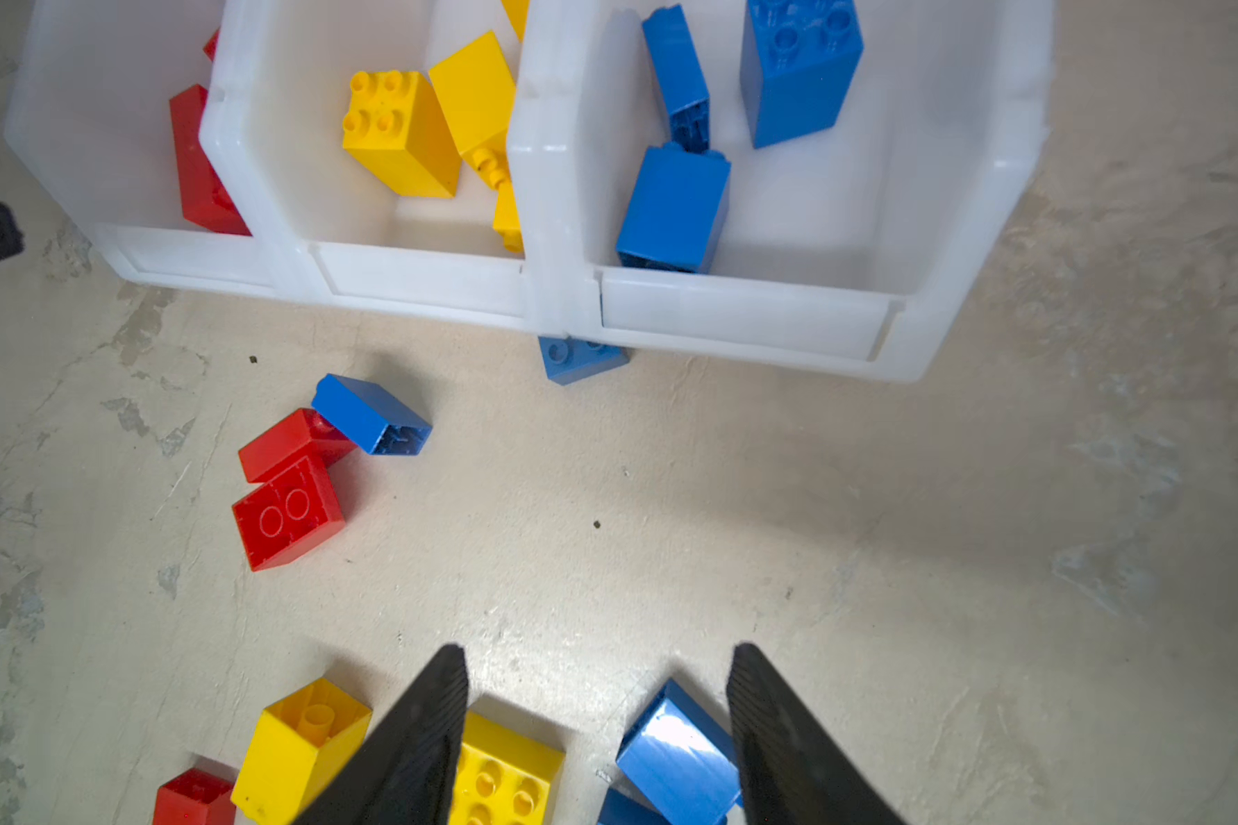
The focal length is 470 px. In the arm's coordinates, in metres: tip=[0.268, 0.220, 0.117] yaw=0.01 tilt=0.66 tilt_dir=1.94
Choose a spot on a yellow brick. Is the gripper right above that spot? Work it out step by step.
Yellow brick: at (509, 780)
Going straight down, the gripper lands at: (659, 577)
Error right in the image: about -0.057 m
Error up in the image: about -0.069 m
Image right, in the arm's axes = (cos(yaw), sin(yaw)) = (cos(0.01), sin(0.01)) = (1.000, 0.010)
Image up, in the arm's axes = (-sin(yaw), cos(yaw)) = (-0.010, 1.000)
Move = error right * image right + error up * image up = -0.057 * (1.000, 0.010) + (-0.069) * (-0.010, 1.000) = (-0.056, -0.070) m
Target = tip + move = (0.268, 0.220) + (-0.056, -0.070) = (0.212, 0.150) m
Length of the move = sqrt((-0.056)^2 + (-0.070)^2) = 0.090 m
Lined up (within 0.02 m)? 0.090 >= 0.02, so no
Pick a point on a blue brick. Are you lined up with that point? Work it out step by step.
Blue brick: at (676, 751)
Going straight down, the gripper lands at: (659, 577)
Error right in the image: about 0.006 m
Error up in the image: about -0.054 m
Image right, in the arm's axes = (cos(yaw), sin(yaw)) = (cos(0.01), sin(0.01)) = (1.000, 0.010)
Image up, in the arm's axes = (-sin(yaw), cos(yaw)) = (-0.010, 1.000)
Move = error right * image right + error up * image up = 0.006 * (1.000, 0.010) + (-0.054) * (-0.010, 1.000) = (0.007, -0.054) m
Target = tip + move = (0.268, 0.220) + (0.007, -0.054) = (0.275, 0.166) m
Length of the move = sqrt(0.007^2 + (-0.054)^2) = 0.054 m
Lined up (within 0.02 m)? 0.054 >= 0.02, so no
